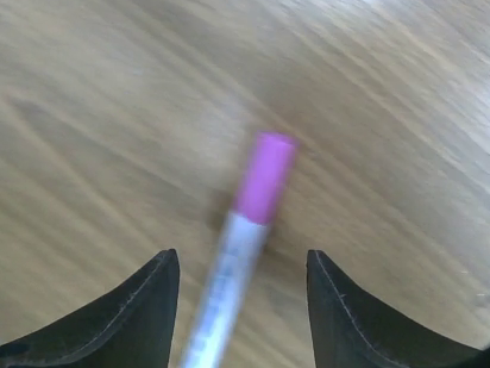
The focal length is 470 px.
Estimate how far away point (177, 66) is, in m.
0.16
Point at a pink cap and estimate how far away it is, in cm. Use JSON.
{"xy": [274, 150], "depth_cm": 16.1}
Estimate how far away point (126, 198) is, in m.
0.18
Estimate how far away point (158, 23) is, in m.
0.16
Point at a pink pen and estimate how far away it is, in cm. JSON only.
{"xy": [247, 225], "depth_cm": 16.9}
